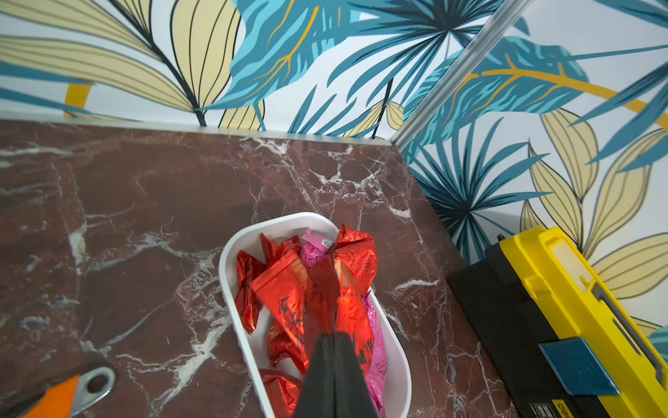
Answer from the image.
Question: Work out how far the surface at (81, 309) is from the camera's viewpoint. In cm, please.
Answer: approx. 22.5 cm

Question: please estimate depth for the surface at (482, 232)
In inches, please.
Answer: approx. 23.4 in

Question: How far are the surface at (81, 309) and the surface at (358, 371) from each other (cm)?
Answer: approx. 29.1 cm

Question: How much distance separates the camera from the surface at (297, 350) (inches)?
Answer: approx. 9.6 in

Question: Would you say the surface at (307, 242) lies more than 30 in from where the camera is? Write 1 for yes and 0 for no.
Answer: 0

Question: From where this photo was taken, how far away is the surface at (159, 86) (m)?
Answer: approx. 0.341 m

